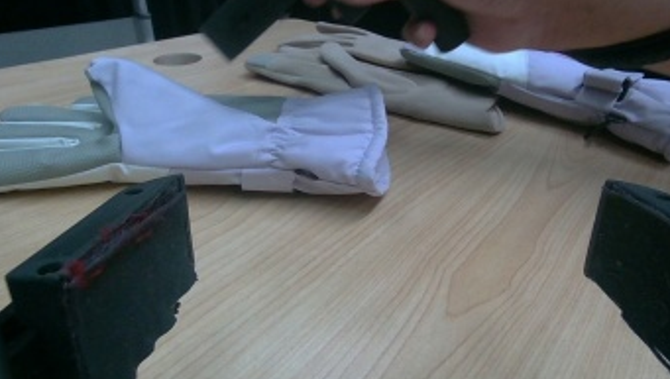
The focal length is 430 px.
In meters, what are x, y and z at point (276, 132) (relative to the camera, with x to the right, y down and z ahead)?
(-0.032, -0.031, 0.231)

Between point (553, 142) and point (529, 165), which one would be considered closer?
point (529, 165)

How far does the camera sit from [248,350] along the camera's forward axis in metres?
0.152

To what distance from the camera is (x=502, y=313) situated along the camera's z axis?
169 mm

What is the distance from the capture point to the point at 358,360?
0.150 meters

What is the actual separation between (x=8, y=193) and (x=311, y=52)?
0.954 feet

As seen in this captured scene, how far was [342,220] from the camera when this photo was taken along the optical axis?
0.718 ft

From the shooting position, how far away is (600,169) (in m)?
0.272

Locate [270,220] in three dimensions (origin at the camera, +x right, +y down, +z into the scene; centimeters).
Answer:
(-3.3, 1.6, 21.7)

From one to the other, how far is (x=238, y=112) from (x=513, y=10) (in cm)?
15.4

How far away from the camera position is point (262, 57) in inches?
15.84

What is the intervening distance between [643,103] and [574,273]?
0.181 metres

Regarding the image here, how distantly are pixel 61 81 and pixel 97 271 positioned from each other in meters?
0.403

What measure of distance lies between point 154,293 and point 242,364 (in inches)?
3.16

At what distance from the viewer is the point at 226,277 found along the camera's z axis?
0.183 meters

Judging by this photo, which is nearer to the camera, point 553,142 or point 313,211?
point 313,211

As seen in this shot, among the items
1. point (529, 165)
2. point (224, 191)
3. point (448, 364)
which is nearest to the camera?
point (448, 364)

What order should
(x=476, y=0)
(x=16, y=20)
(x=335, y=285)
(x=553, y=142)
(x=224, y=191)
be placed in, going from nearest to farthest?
1. (x=335, y=285)
2. (x=476, y=0)
3. (x=224, y=191)
4. (x=553, y=142)
5. (x=16, y=20)

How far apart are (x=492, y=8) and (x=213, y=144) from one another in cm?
16.0

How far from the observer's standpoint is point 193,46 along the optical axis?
503mm

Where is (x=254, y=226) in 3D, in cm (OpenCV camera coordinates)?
(-4.0, 1.8, 21.3)

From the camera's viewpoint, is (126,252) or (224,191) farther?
(224,191)

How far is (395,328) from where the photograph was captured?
16.2 cm
